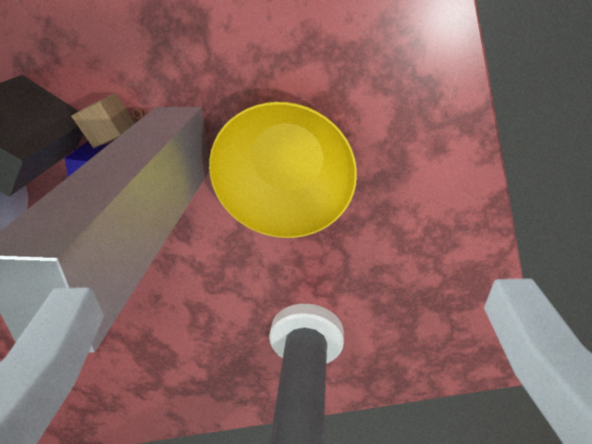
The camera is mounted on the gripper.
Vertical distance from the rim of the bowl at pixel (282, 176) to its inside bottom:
39 mm
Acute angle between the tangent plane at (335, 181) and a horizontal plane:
47°
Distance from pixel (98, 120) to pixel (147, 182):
134 mm
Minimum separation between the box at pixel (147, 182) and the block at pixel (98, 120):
23 mm
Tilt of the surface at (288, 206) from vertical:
45°
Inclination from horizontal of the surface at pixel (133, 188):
90°
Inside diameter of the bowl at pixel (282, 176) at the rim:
127 mm
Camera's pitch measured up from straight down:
32°
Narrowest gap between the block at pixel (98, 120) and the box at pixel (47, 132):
6 mm
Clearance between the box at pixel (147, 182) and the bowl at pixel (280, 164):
13 mm
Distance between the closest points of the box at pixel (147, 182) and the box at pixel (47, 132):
68 mm
